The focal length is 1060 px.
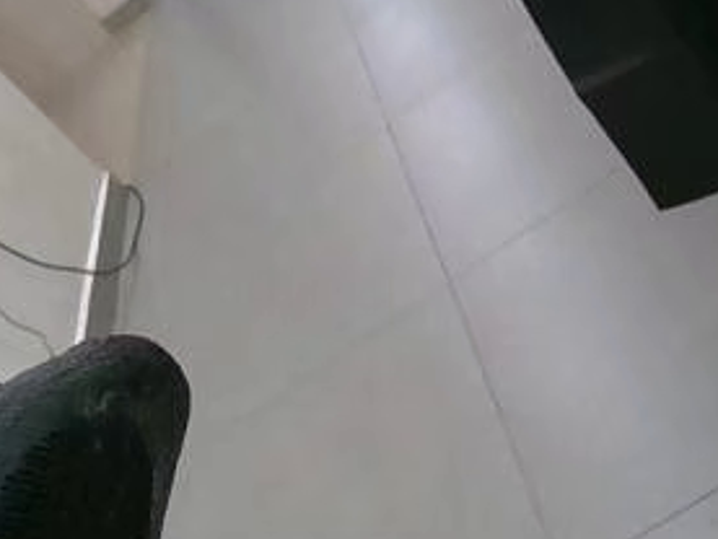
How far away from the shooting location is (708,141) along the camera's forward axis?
0.95 metres

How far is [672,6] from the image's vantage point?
86.2 cm

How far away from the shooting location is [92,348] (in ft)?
0.32

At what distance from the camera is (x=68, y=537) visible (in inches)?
2.95

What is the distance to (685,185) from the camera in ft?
3.27

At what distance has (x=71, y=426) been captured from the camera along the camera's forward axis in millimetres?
81

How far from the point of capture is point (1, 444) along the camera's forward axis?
7.7cm

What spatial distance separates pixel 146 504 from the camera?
90 millimetres
